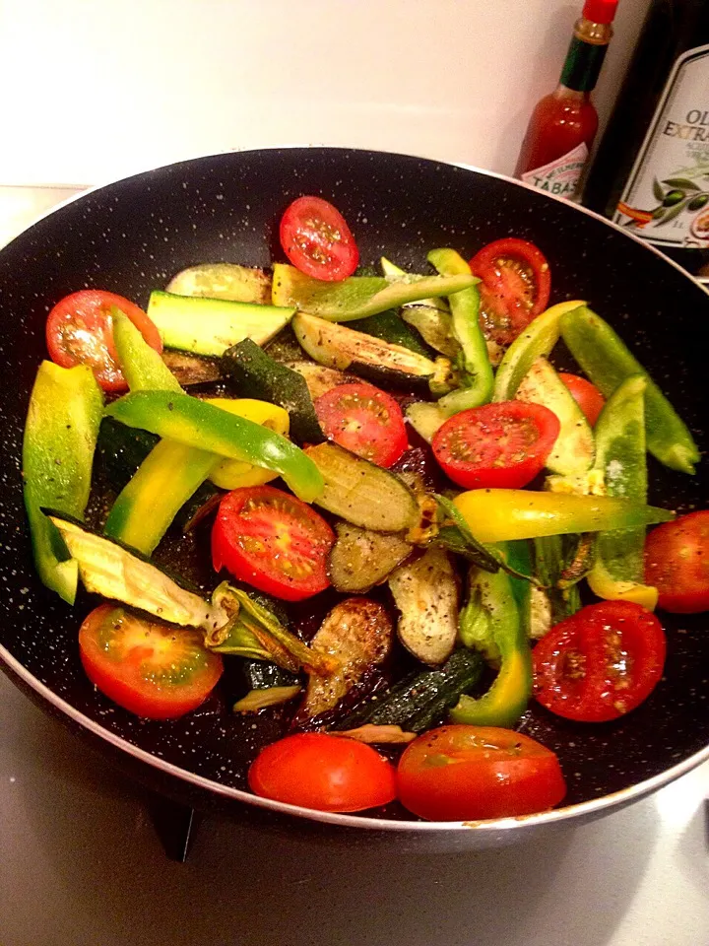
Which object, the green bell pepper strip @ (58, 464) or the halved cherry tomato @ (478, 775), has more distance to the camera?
green bell pepper strip
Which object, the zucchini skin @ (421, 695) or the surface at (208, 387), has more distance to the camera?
surface at (208, 387)
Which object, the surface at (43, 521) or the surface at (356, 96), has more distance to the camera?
surface at (356, 96)
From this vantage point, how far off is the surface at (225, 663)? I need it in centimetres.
34.8
